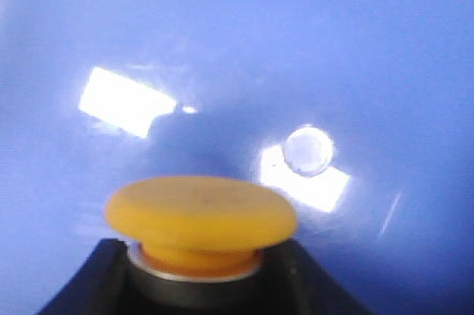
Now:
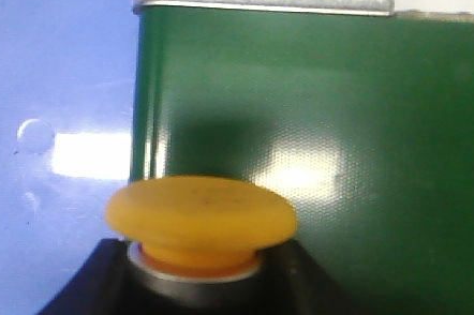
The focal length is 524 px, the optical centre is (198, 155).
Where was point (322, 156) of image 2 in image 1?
out of view
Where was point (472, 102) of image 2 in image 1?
out of view
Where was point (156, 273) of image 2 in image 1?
moved
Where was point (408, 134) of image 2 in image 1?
out of view
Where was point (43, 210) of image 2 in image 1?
hidden
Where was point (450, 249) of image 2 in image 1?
out of view
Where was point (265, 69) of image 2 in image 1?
out of view
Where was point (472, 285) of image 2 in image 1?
out of view
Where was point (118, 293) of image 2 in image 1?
on the gripper
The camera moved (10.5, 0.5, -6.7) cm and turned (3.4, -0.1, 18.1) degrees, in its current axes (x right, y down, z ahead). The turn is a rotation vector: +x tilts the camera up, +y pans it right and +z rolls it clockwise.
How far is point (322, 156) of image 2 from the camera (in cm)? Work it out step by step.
Same point in image 1: out of view, so can't triangulate
Estimated depth ≈ 16.9 cm
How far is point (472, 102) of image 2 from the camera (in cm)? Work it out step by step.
Same point in image 1: out of view, so can't triangulate
Estimated depth ≈ 16.7 cm
